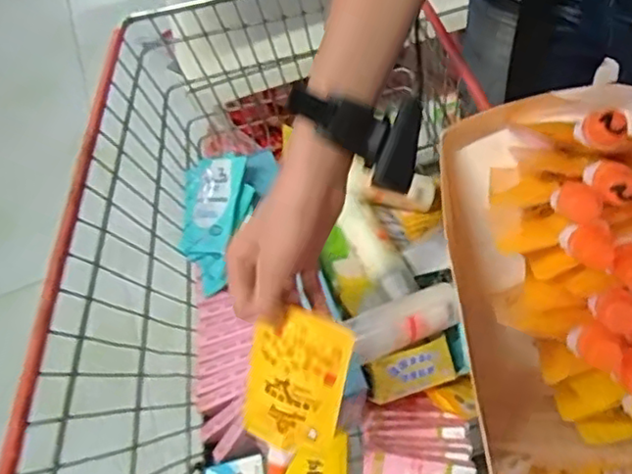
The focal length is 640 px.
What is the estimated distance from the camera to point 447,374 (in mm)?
692

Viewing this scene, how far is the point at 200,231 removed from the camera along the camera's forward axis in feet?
2.495

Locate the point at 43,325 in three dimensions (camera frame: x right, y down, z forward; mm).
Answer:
(-184, 57, 502)

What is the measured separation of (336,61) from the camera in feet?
1.431

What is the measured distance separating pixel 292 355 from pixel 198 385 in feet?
1.003

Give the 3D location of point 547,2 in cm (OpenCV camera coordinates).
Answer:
(19.1, -19.2, 48.5)

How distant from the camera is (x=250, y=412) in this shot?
0.515 metres

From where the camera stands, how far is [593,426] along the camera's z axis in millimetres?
264

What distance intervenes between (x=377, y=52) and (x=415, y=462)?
38.3cm

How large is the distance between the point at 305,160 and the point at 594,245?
0.239m

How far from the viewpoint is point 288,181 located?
44.3cm

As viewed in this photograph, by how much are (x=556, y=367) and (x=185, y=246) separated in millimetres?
577

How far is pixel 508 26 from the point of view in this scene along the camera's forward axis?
536 mm

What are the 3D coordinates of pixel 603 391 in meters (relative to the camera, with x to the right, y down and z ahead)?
(0.119, 0.063, 0.262)

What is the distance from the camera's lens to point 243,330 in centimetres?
77.0

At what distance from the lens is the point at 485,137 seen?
35.7cm

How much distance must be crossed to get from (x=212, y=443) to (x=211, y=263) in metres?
0.193

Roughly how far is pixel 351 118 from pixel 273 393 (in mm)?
207
